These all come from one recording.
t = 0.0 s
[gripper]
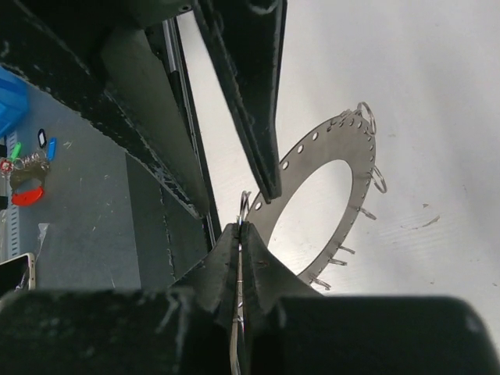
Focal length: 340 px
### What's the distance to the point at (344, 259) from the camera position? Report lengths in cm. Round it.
36 cm

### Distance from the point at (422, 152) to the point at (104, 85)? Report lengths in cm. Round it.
32 cm

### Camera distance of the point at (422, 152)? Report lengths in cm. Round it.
34 cm

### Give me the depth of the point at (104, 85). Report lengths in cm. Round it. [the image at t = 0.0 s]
9 cm

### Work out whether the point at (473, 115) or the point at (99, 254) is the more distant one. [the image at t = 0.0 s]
the point at (99, 254)

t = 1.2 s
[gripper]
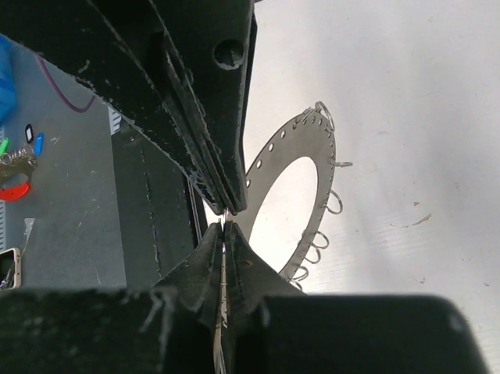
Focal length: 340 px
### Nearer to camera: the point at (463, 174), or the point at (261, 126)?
the point at (463, 174)

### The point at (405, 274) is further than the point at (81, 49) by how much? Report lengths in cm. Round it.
25 cm

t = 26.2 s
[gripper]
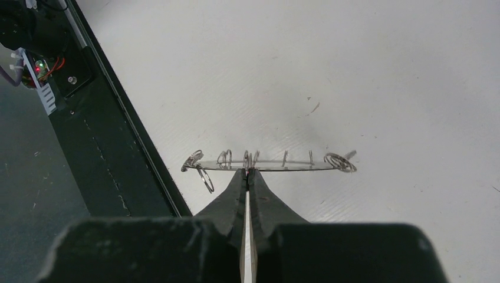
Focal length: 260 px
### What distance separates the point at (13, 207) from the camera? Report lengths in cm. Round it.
45 cm

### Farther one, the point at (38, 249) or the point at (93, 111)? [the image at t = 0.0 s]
the point at (38, 249)

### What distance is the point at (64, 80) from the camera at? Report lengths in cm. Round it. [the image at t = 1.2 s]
64 cm

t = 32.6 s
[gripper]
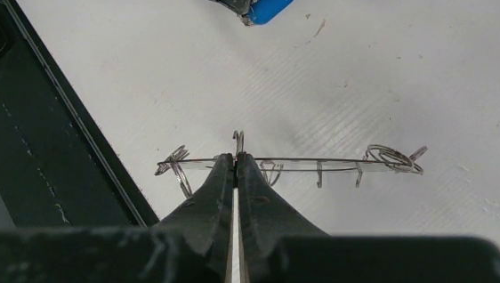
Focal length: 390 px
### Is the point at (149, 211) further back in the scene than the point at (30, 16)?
nope

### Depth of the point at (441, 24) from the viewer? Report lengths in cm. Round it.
31 cm

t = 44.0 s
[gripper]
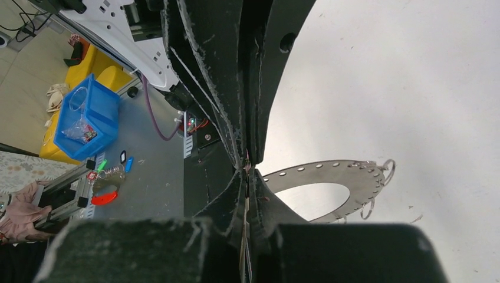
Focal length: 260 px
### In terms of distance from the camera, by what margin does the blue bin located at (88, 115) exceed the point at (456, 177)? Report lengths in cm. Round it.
41 cm

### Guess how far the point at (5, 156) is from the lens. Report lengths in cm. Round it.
202 cm

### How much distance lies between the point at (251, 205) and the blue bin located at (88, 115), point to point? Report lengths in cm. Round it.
80 cm

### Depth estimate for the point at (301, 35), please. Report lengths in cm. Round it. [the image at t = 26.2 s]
36 cm

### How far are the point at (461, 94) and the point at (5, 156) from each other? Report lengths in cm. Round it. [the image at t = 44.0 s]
281 cm

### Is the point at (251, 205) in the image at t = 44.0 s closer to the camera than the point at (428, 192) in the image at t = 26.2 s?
yep

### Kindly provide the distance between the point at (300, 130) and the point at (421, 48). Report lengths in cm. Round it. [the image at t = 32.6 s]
12 cm

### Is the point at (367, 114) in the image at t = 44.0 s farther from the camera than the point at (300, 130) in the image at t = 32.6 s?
yep

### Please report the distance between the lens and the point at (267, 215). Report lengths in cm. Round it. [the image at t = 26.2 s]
8 cm

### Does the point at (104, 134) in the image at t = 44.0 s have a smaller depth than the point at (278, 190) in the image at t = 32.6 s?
nope

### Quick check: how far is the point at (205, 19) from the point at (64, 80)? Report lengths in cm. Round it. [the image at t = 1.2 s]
69 cm

